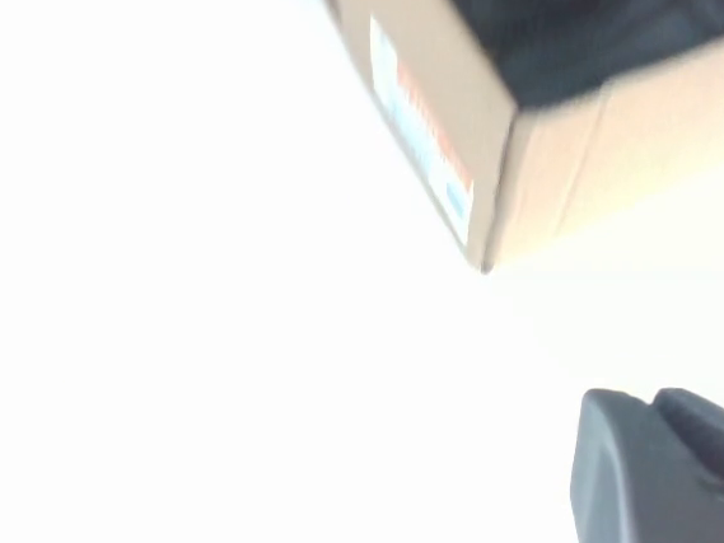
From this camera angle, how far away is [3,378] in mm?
427

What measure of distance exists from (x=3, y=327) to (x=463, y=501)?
27.8 cm

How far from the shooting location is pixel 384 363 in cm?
40.9

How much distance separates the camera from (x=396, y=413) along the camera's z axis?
15.62 inches

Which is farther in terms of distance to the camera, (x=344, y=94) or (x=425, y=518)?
(x=344, y=94)

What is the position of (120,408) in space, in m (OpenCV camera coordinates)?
(-0.130, 0.074, 0.412)

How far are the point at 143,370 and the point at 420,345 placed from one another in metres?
0.153

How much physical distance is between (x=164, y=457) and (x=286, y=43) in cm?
29.4

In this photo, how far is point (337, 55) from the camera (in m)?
0.525

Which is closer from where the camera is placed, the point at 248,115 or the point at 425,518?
the point at 425,518

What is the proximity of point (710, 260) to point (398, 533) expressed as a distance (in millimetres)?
221

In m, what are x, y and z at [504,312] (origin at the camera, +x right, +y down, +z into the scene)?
(0.078, 0.022, 0.420)

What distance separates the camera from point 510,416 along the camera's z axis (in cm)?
39.1

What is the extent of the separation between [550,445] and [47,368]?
27.4 centimetres

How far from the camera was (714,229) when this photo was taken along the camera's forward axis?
43.4 centimetres

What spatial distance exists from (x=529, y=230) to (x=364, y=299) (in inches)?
3.79

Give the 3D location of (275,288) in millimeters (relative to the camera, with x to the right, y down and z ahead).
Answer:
(-50, 10, 440)

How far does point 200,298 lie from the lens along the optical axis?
44.1 cm

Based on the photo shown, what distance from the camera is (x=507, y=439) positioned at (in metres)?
0.385

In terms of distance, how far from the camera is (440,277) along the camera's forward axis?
0.435m
